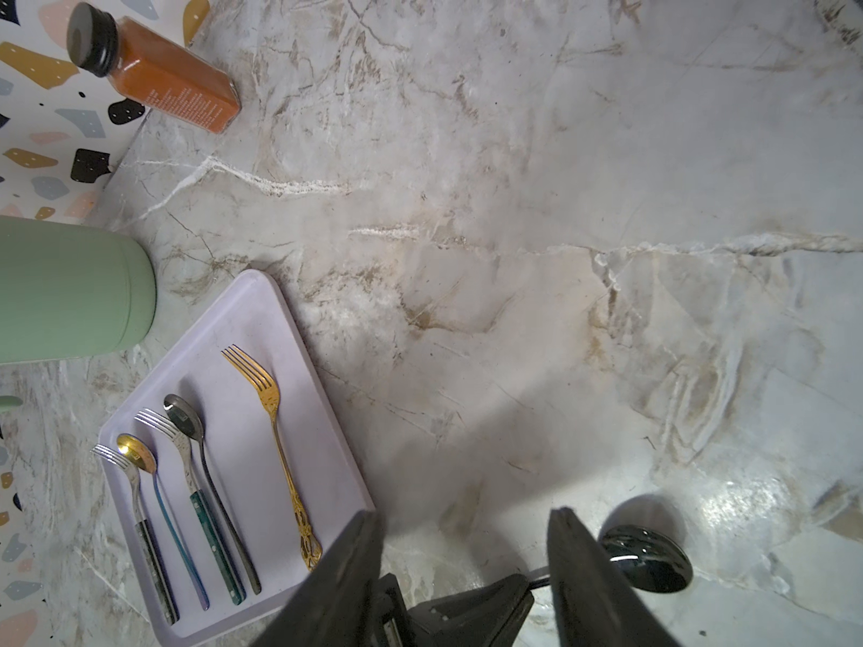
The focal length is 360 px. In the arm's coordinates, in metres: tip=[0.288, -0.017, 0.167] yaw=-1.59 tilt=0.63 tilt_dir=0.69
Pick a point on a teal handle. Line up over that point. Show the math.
Teal handle: at (212, 533)
Where the gripper would land: (570, 405)
Error right in the picture: about -0.358 m
Error up in the picture: about -0.157 m
Picture right, in the arm's axes = (cos(yaw), sin(yaw)) = (cos(-1.59), sin(-1.59)) = (-0.019, -1.000)
Picture up, in the arm's axes = (-sin(yaw), cos(yaw)) = (1.000, -0.019)
Move = error right * picture right + error up * picture up = -0.358 * (-0.019, -1.000) + (-0.157) * (1.000, -0.019) = (-0.150, 0.361) m
Target = tip + move = (0.288, -0.017) + (-0.150, 0.361) = (0.138, 0.344) m
Distance to move = sqrt((-0.150)^2 + 0.361^2) = 0.391 m
Lined up before the move (within 0.02 m)? 0.391 >= 0.02, so no
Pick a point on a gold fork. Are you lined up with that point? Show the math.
Gold fork: at (241, 360)
Where the gripper would land: (570, 405)
Error right in the picture: about -0.316 m
Error up in the picture: about 0.013 m
Picture right, in the arm's axes = (cos(yaw), sin(yaw)) = (cos(-1.59), sin(-1.59)) = (-0.019, -1.000)
Picture up, in the arm's axes = (-sin(yaw), cos(yaw)) = (1.000, -0.019)
Move = error right * picture right + error up * picture up = -0.316 * (-0.019, -1.000) + 0.013 * (1.000, -0.019) = (0.019, 0.316) m
Target = tip + move = (0.288, -0.017) + (0.019, 0.316) = (0.307, 0.299) m
Distance to move = sqrt(0.019^2 + 0.316^2) = 0.317 m
Lined up (within 0.02 m)? 0.317 >= 0.02, so no
